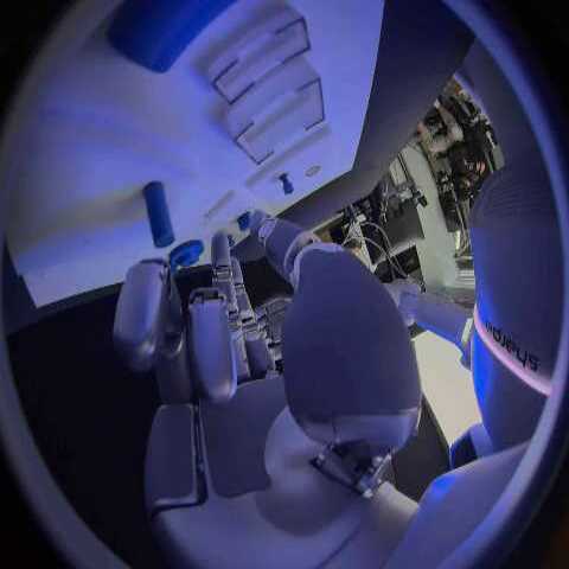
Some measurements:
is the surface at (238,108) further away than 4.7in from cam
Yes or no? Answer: no
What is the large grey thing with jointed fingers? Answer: A robot hand
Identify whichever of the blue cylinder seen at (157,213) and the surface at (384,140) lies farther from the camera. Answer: the surface at (384,140)
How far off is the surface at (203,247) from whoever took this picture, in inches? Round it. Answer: about 10in
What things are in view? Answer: A grey robot hand, a white table with blue objects and clear rectangular pieces on it, part of a robot body, and cables and equipment in the background.
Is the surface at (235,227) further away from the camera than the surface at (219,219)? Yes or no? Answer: yes
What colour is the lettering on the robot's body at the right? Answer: Black
